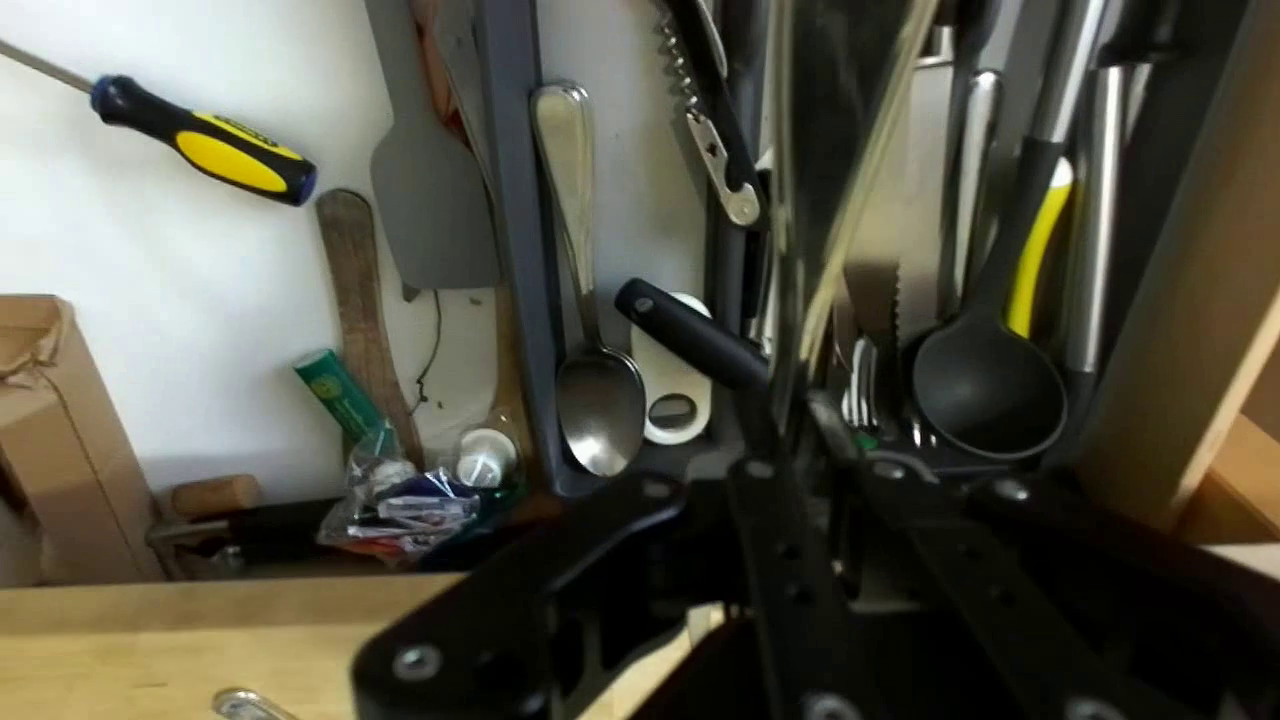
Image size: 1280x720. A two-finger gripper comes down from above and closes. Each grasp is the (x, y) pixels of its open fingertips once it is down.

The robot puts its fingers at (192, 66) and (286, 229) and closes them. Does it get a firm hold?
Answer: Yes

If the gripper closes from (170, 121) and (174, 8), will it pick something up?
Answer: No

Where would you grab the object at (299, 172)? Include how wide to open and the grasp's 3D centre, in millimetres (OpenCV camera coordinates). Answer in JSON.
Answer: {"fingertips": [[203, 71], [221, 201]], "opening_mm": 62, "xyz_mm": [-208, -108, 353]}

